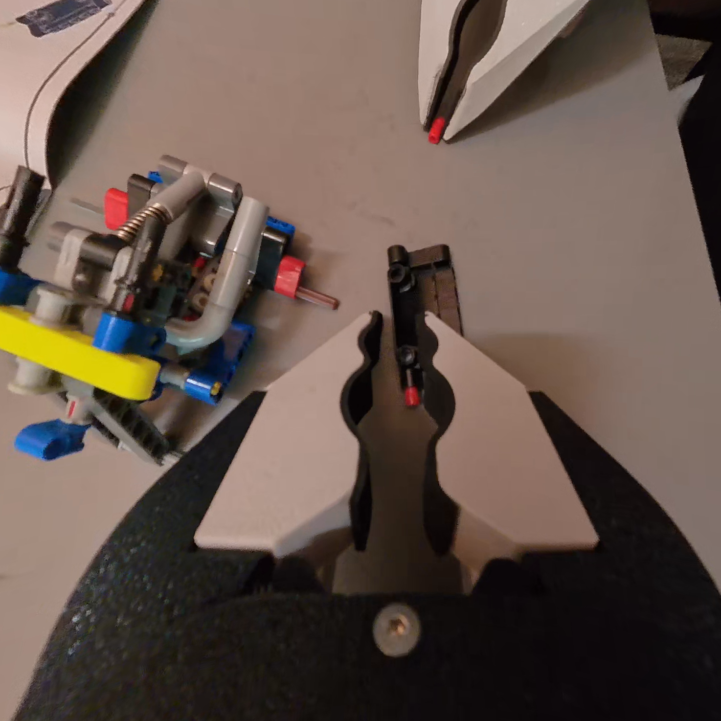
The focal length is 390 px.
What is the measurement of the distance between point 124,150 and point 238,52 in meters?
0.07

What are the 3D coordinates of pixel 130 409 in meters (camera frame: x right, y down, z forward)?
(-0.065, 0.014, 0.122)

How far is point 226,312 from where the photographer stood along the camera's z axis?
12.1cm

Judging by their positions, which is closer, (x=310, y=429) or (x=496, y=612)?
(x=496, y=612)

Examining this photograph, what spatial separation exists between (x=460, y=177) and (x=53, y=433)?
16.8 centimetres

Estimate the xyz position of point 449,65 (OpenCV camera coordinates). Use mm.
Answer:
(36, -115, 151)

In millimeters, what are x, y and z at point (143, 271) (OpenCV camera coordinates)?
(-48, -20, 95)

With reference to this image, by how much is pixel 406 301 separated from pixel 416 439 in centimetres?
5.4

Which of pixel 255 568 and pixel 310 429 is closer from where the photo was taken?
pixel 255 568

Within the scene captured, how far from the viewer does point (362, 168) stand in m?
0.17

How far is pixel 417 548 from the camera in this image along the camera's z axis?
137 millimetres

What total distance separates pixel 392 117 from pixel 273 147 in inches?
2.17

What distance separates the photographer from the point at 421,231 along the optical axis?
0.16 m

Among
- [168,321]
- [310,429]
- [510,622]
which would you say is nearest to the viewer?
[510,622]

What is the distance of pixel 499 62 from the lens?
5.62 inches

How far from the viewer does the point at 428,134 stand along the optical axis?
175mm

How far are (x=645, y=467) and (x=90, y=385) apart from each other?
0.582 ft

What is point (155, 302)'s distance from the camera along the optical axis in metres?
0.11

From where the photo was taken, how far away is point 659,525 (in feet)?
0.20

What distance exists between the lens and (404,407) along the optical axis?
148mm

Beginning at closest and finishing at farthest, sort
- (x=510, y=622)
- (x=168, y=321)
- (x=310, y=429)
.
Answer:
1. (x=510, y=622)
2. (x=310, y=429)
3. (x=168, y=321)

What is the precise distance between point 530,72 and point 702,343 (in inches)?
5.74

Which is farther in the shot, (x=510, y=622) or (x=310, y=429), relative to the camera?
(x=310, y=429)
